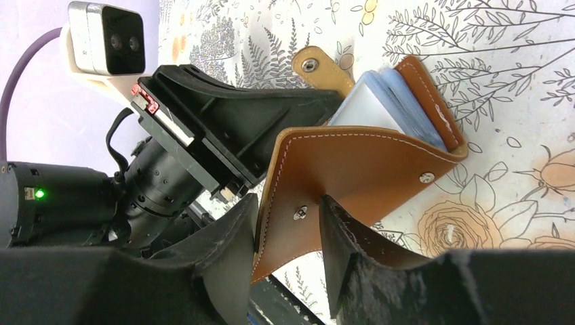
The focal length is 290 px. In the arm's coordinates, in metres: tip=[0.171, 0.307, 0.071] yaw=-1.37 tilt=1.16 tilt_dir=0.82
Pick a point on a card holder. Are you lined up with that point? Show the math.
Card holder: at (366, 165)
Where the gripper would land if it went straight down: (371, 191)
Error right in the image: about 0.035 m
Error up in the image: about 0.019 m
Image right, in the arm's axes = (cos(yaw), sin(yaw)) = (cos(-1.37), sin(-1.37)) = (0.199, -0.980)
Image up, in the arm's axes = (-sin(yaw), cos(yaw)) = (0.980, 0.199)
Move = error right * image right + error up * image up = 0.035 * (0.199, -0.980) + 0.019 * (0.980, 0.199) = (0.026, -0.031) m
New position = tip + move = (0.171, 0.307) + (0.026, -0.031) = (0.197, 0.276) m
Length of the move = sqrt(0.026^2 + (-0.031)^2) = 0.040 m
Lined up (within 0.02 m)? 0.040 >= 0.02, so no
